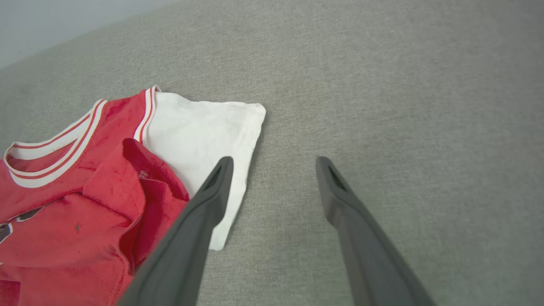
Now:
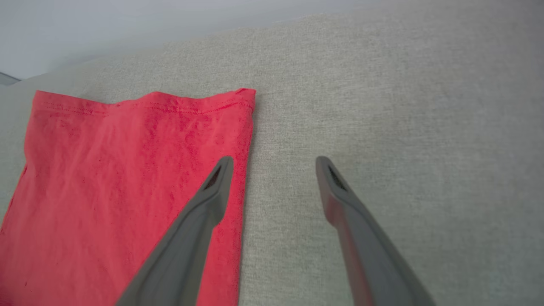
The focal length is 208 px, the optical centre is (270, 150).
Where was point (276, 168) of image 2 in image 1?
[211, 69]
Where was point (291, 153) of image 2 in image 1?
[222, 58]
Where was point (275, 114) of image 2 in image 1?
[211, 38]
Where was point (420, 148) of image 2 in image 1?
[307, 39]
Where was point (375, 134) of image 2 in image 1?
[278, 36]
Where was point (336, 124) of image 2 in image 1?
[252, 36]
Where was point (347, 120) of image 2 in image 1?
[260, 32]
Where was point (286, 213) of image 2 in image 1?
[218, 94]
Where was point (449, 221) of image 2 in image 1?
[328, 75]
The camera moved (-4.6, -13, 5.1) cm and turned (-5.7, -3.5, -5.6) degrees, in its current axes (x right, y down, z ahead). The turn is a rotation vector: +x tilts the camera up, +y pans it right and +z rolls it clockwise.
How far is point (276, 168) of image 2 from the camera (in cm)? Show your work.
Match in image 1: (211, 69)
Lens distortion: small
Corrected for the turn = (211, 69) rotated by (5.7, 3.5, 5.6) degrees = (232, 41)
Parallax in y = 41 - 168 = -127 px
Pixels from centre = 41 - 150 = -109 px
Depth = (focal length × move down - pixels from centre × move ahead) / parallax = (208 × (-13) - (-109) × 5.1) / (-127) = (-2704 - (-555.9)) / (-127) = -2148.1 / (-127) = 16.9 cm
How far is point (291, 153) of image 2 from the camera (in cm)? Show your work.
Match in image 1: (222, 58)
Lens distortion: small
Corrected for the turn = (222, 58) rotated by (5.7, 3.5, 5.6) degrees = (244, 29)
Parallax in y = 29 - 153 = -124 px
Pixels from centre = 29 - 150 = -121 px
Depth = (focal length × move down - pixels from centre × move ahead) / parallax = (208 × (-13) - (-121) × 5.1) / (-124) = (-2704 - (-617.1)) / (-124) = -2086.9 / (-124) = 16.8 cm
